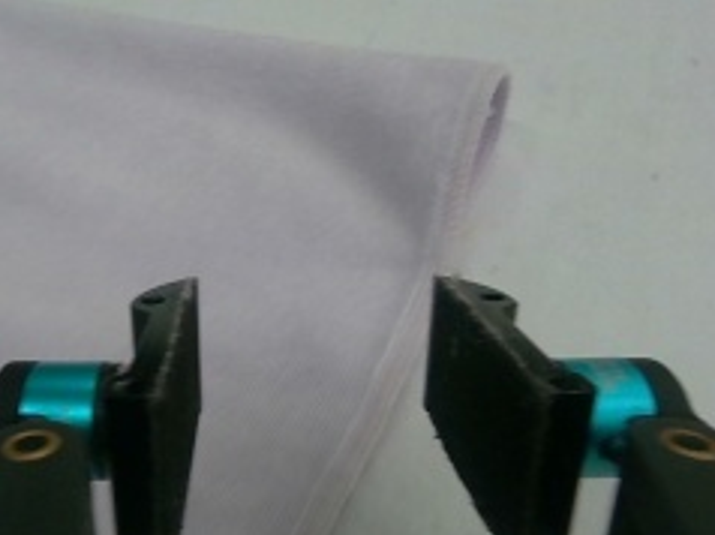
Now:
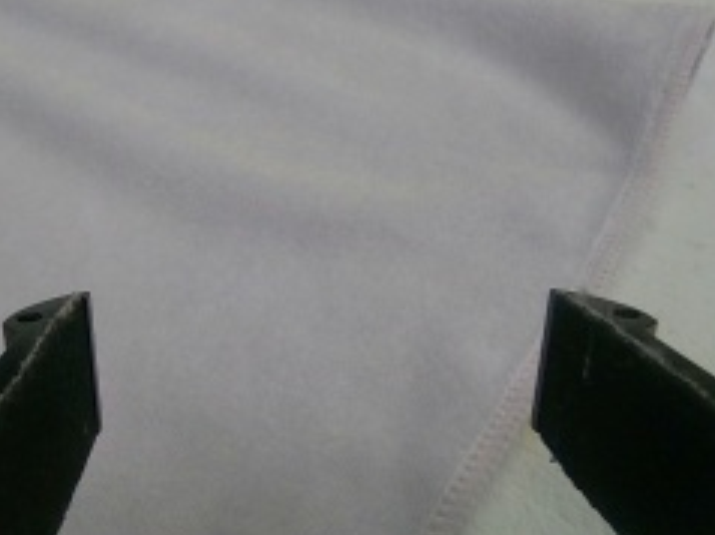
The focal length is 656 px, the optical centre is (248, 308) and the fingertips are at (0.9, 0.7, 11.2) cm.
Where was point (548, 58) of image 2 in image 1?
[342, 128]
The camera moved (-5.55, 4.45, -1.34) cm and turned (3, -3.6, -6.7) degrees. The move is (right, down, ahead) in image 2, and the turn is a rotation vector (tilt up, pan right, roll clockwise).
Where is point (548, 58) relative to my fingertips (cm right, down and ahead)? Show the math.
Same point in image 1: (342, 128)
Lens distortion: small
With the camera's turn undone = (342, 128) rotated by (-3, 3.6, 6.7) degrees = (401, 177)
Parallax in x = 401 - 548 = -147 px
Pixels from centre = 401 - 248 = 153 px
Depth = (focal length × move right - pixels from centre × move ahead) / parallax = (656 × (-5.55) - 153 × (-1.34)) / (-147) = (-3640.8 - (-205.02)) / (-147) = -3435.78 / (-147) = 23.4 cm
Right of the camera = (x - centre x) × depth / focal length = (548 - 248) × 23.4 / 656 = 10.7 cm
Down from the camera = (y - centre y) × depth / focal length = (58 - 308) × 23.4 / 656 = -8.9 cm
From the fingertips = (right, down, depth) - fingertips = (10.7, -8.9, 23.4) - (0.9, 0.7, 11.2) = (9.8, -9.6, 12.2) cm
Is that point where the fingertips would close? no
